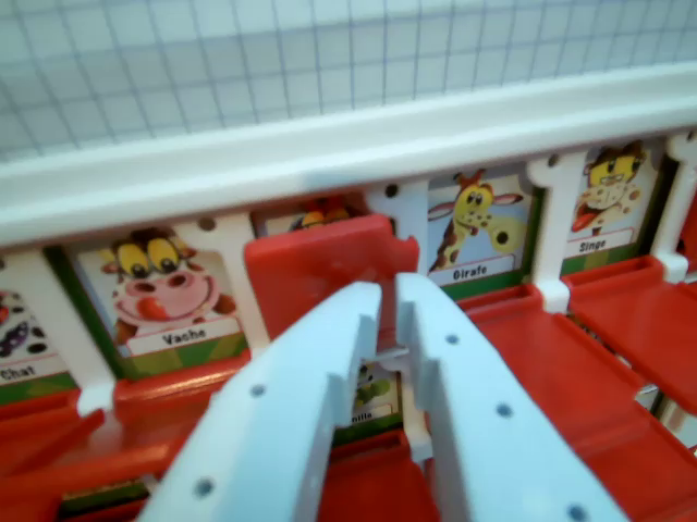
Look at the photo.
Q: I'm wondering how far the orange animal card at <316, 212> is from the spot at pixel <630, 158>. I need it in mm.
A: 67 mm
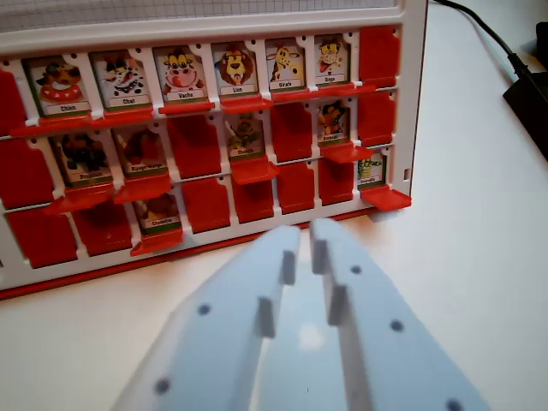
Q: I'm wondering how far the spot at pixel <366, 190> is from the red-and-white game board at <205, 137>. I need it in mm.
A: 127 mm
